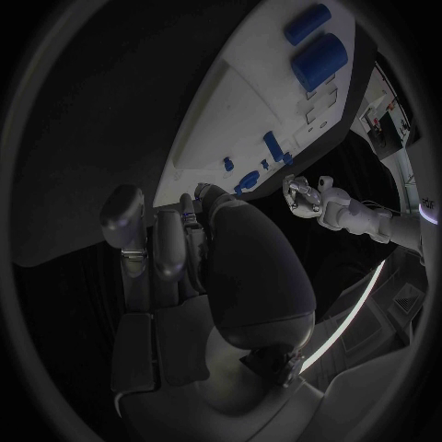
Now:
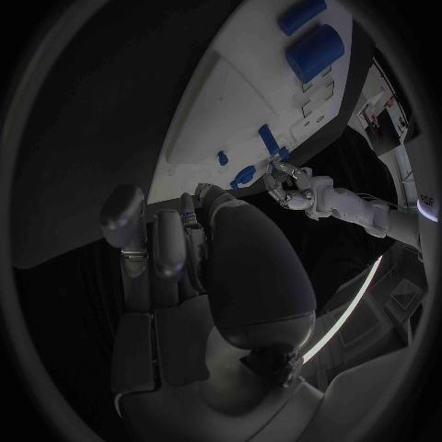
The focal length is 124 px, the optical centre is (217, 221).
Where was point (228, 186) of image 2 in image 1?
[232, 190]
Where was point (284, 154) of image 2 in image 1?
[288, 159]
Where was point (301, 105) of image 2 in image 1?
[305, 112]
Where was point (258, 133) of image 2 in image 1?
[263, 139]
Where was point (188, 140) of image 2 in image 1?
[195, 146]
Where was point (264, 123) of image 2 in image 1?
[269, 130]
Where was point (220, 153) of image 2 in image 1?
[226, 159]
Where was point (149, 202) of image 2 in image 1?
[154, 205]
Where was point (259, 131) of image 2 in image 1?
[264, 137]
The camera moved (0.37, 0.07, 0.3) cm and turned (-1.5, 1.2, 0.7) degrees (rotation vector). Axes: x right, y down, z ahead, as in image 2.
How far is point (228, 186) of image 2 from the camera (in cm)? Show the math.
In image 1: (232, 190)
Lens distortion: too large to triangulate
Depth by eye: about 36.7 cm
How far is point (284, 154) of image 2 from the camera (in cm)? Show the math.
In image 1: (288, 159)
Lens distortion: too large to triangulate
Depth by eye: about 27.3 cm
